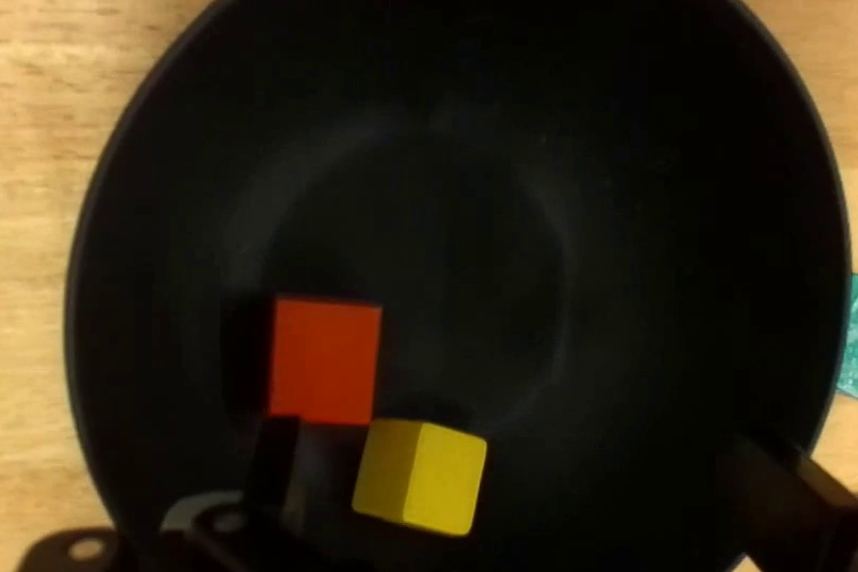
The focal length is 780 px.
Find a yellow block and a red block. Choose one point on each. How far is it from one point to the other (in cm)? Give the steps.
Yellow block: pixel (422, 479), depth ≈ 20.9 cm
Red block: pixel (327, 361), depth ≈ 20.4 cm
Difference across the image ≈ 4.0 cm
Depth difference = 20.9 - 20.4 = 0.5 cm
Straight-line distance = √(difference across the image² + depth difference²) = √(4.0² + 0.5²) = 4.0 cm
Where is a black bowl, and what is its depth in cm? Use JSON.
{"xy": [438, 238], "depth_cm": 22.0}
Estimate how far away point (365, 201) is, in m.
0.213
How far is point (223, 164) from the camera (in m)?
0.186
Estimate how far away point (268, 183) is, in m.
0.203
